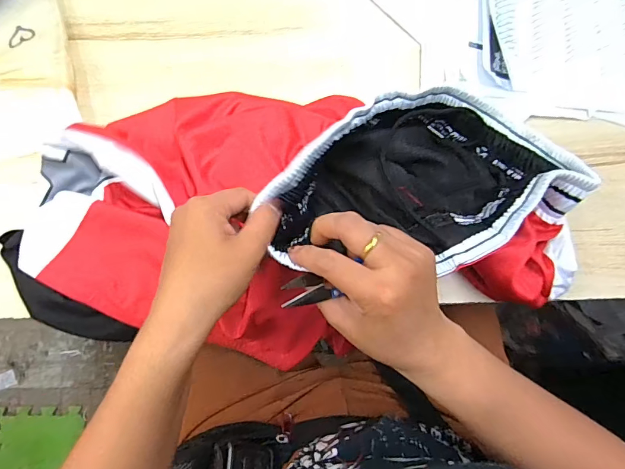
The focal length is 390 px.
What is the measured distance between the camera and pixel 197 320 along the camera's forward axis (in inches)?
9.37

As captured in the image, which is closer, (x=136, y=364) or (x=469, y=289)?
(x=136, y=364)

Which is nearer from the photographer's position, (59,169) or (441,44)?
(59,169)

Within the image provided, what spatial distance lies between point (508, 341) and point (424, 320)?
90.4 centimetres

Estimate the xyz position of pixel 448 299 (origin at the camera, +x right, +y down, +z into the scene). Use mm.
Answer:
(133, 64, 392)

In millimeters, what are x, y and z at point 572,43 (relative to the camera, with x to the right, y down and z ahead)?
(278, -205, 435)

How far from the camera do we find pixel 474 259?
31.9 cm

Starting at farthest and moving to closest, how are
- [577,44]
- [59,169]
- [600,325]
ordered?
1. [600,325]
2. [577,44]
3. [59,169]

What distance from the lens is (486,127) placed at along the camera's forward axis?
1.260 feet

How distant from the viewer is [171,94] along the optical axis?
0.403m

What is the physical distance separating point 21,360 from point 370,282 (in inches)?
41.83

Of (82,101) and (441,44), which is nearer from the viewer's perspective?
(82,101)

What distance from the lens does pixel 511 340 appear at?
101.1cm

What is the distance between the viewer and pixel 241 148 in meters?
0.365

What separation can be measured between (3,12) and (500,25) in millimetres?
512

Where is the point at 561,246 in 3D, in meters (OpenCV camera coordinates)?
(0.229, 0.011, 0.374)

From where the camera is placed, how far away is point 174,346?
23.3 centimetres

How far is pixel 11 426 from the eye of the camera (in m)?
0.882

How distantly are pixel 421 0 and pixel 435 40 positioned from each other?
0.156 feet

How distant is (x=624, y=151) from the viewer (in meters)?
0.423

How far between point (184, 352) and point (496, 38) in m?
0.419

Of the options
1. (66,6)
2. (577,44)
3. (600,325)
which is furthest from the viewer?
(600,325)

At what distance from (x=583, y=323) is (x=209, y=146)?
82.5 centimetres
